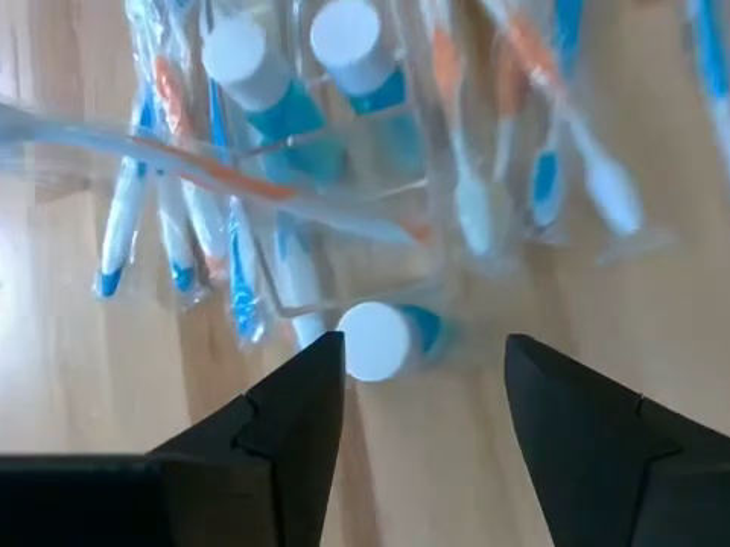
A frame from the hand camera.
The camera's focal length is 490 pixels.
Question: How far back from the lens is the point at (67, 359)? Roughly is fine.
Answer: 274 mm, roughly.

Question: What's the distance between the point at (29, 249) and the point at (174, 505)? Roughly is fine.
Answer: It's about 315 mm.

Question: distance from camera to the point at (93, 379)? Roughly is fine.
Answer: 268 mm.

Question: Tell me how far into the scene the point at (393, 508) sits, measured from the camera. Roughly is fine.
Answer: Approximately 220 mm.

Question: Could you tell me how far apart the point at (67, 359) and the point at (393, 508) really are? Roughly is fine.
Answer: Straight line: 193 mm.

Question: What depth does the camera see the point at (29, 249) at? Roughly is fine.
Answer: Estimated at 292 mm.

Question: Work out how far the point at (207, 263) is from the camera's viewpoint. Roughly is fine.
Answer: The camera is 255 mm from the point at (207, 263).

